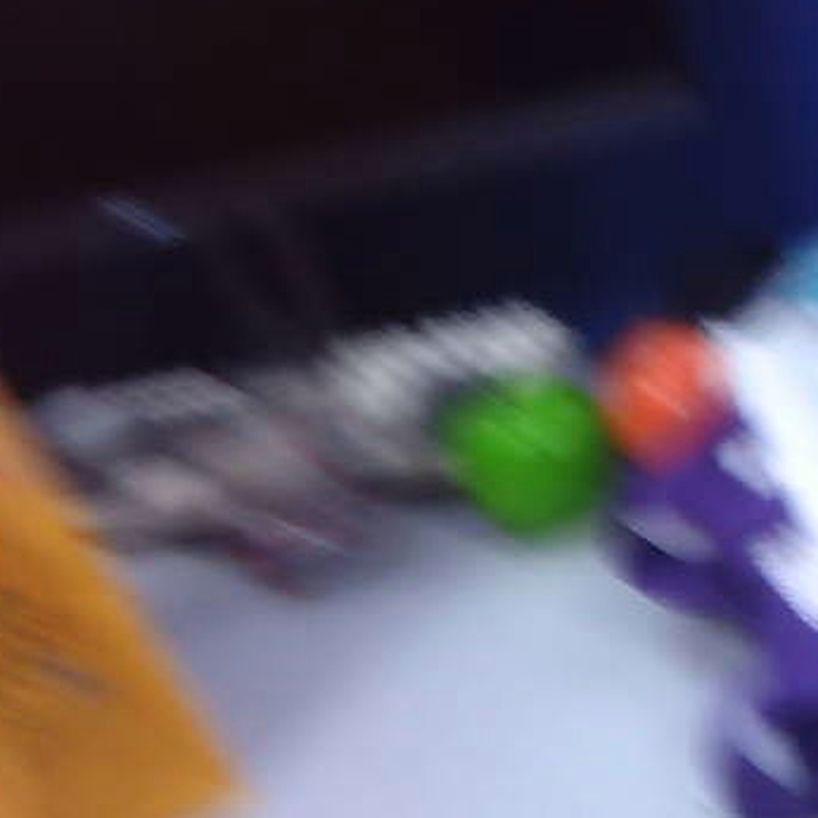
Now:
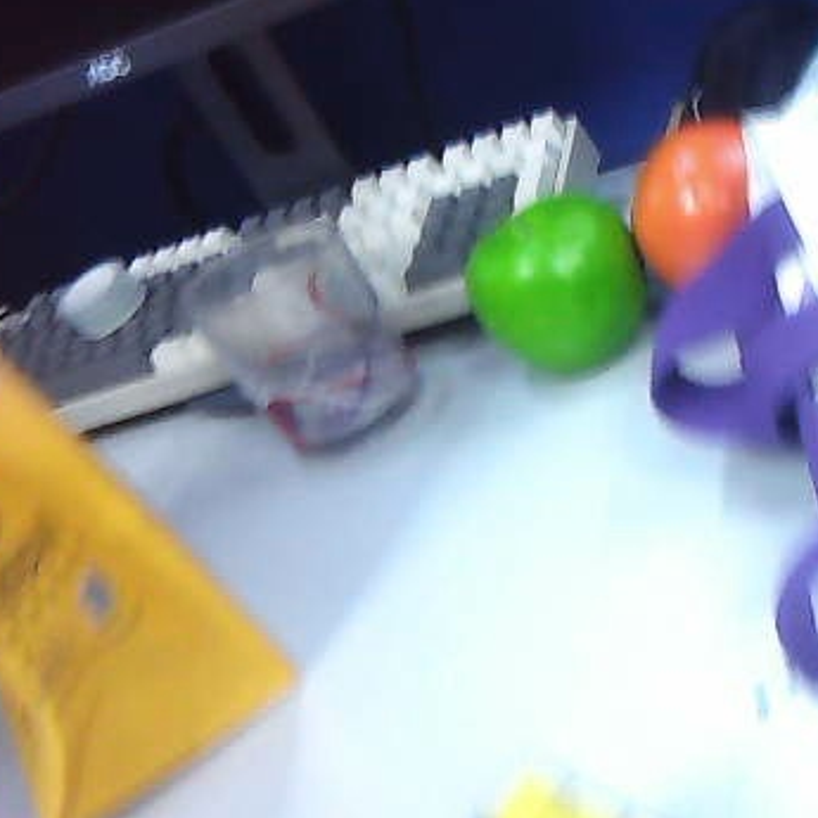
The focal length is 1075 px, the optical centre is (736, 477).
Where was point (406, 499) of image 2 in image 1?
[361, 635]
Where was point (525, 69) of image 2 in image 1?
[521, 270]
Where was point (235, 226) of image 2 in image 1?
[221, 373]
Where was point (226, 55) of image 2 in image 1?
[245, 224]
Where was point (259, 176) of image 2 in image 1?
[261, 331]
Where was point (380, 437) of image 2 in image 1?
[341, 577]
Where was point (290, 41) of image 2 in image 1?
[313, 218]
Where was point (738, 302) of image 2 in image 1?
[704, 483]
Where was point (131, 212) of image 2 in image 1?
[123, 348]
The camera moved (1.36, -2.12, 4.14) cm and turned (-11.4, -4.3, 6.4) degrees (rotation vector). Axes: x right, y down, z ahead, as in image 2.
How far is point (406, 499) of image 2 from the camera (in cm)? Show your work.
Match in image 1: (361, 635)
Lens distortion: small
Corrected for the turn = (361, 635) rotated by (11.4, 4.3, -6.4) degrees = (461, 454)
Disparity in x = 461 - 406 = 55 px
Pixels from centre = 461 - 736 = -275 px
Depth = (focal length * move right - pixels from centre * move ahead) / disparity = (1075 * 1.36 - (-275) * 4.14) / 55 = (1462 - (-1138.5)) / 55 = 2600.5 / 55 = 47.3 cm
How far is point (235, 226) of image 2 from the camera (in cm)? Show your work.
Match in image 1: (221, 373)
Lens distortion: small
Corrected for the turn = (221, 373) rotated by (11.4, 4.3, -6.4) degrees = (281, 212)
Disparity in x = 281 - 235 = 46 px
Pixels from centre = 281 - 736 = -455 px
Depth = (focal length * move right - pixels from centre * move ahead) / disparity = (1075 * 1.36 - (-455) * 4.14) / 46 = (1462 - (-1883.7)) / 46 = 3345.7 / 46 = 72.7 cm
